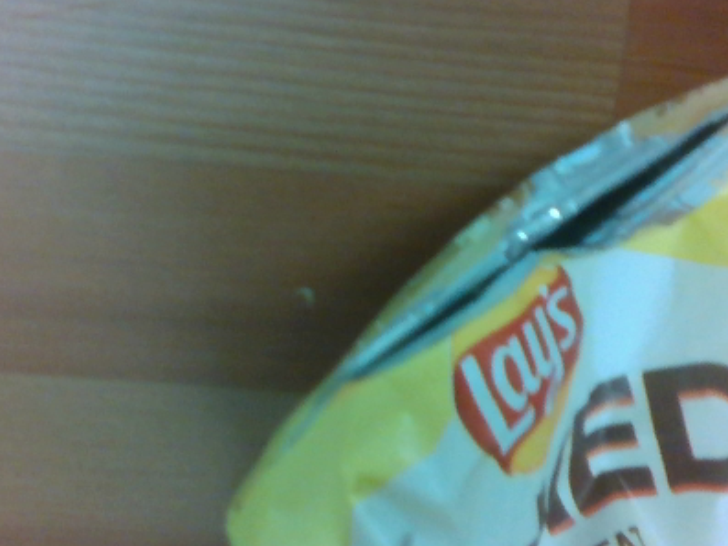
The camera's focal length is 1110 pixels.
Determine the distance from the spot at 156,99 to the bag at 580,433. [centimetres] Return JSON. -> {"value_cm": 9.0}
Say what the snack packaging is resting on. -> The snack packaging is resting on a brown wood-patterned surface.
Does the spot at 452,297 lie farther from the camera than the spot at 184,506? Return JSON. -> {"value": false}
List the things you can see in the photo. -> An opened Lay's bag and a tiny pale crumb-like speck on a wood-patterned surface.
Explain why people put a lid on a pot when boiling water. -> A lid keeps the heat in, so the water boils faster and uses less energy.
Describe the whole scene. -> A yellow and white Lay's bag with a torn-open top edge fills the lower right of the view. It lies on a brown surface with a wood-grain pattern, and a tiny pale speck sits nearby. The picture is slightly blurry.
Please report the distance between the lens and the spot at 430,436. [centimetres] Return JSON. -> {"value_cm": 15.2}
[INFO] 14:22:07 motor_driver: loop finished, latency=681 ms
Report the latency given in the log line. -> 681 ms
